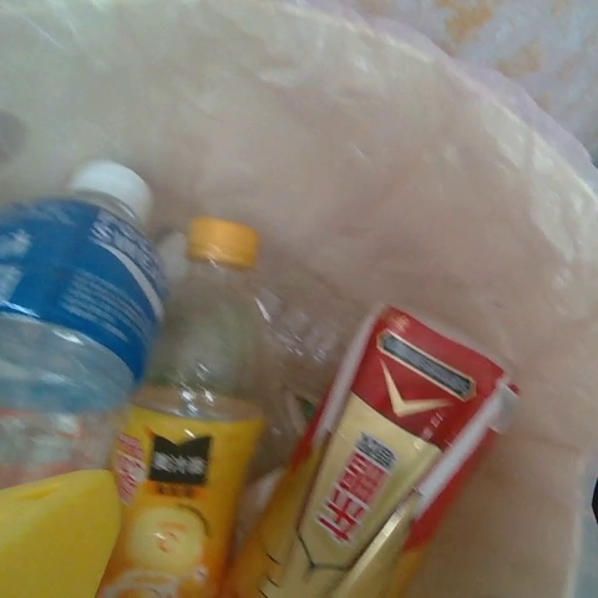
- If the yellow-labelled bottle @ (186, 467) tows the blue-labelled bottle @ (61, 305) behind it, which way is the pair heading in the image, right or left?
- Right
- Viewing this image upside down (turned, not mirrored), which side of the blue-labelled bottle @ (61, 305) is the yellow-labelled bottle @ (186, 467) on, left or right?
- Left
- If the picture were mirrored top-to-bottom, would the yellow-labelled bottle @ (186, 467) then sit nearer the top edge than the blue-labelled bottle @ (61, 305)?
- Yes
